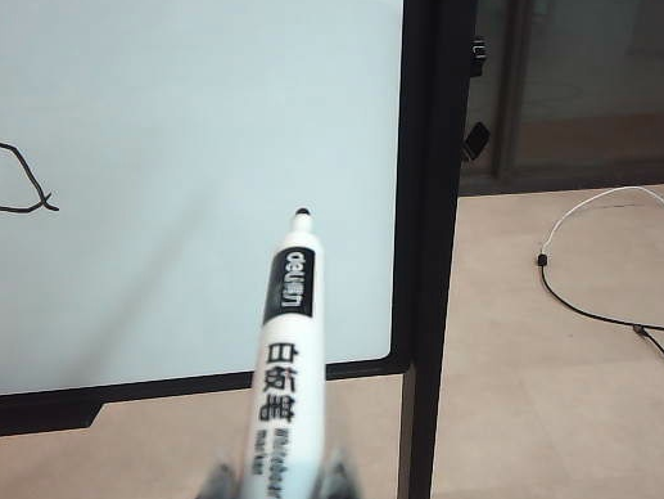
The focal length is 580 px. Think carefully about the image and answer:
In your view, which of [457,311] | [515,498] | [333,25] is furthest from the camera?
[457,311]

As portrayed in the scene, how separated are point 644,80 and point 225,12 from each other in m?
2.33

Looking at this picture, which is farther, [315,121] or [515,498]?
[515,498]

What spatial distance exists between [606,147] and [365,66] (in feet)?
7.56

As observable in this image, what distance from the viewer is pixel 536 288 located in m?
1.77

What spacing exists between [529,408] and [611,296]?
573 millimetres

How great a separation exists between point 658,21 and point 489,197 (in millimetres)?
854

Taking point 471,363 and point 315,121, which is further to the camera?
point 471,363

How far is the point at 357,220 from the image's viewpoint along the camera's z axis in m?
0.40

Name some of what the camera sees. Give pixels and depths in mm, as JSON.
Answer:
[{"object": "white pen", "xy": [281, 368], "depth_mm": 108}]

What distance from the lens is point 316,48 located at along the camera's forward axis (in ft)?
1.11

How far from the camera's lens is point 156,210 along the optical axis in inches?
14.93

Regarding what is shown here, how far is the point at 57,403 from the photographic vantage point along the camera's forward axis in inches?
17.15

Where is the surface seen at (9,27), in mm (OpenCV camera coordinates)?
(-174, -119, 316)

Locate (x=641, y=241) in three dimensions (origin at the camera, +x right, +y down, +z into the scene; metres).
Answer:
(1.057, -0.029, 2.003)

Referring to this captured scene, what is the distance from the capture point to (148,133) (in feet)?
1.16

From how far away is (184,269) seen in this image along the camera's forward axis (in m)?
0.40

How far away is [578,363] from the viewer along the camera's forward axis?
148.0 centimetres
